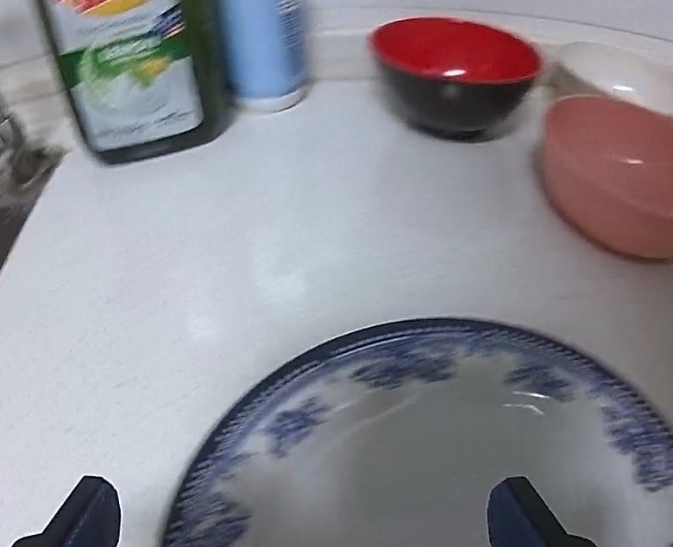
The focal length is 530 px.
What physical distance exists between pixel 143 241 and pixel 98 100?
106 mm

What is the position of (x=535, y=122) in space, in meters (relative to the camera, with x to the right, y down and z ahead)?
(0.156, -0.122, 0.386)

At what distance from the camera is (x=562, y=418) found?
20.0cm

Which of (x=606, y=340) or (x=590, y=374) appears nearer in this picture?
(x=590, y=374)

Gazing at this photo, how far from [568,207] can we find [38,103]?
43.7 cm

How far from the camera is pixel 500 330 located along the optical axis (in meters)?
0.223

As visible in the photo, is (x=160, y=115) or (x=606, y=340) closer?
(x=606, y=340)

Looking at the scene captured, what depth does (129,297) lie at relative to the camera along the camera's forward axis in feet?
0.870

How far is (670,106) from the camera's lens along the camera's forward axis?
366 millimetres

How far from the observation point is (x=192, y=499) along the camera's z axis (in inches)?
6.75

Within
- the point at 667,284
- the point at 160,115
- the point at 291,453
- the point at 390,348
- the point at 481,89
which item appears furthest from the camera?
the point at 160,115

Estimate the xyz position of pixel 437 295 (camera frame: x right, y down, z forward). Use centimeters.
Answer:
(5.0, 1.0, 25.9)

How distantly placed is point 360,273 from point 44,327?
0.561 ft

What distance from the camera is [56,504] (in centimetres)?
18.3

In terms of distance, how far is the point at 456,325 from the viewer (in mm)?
223

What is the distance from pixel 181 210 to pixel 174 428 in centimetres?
15.0

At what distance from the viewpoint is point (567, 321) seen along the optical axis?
0.808 feet
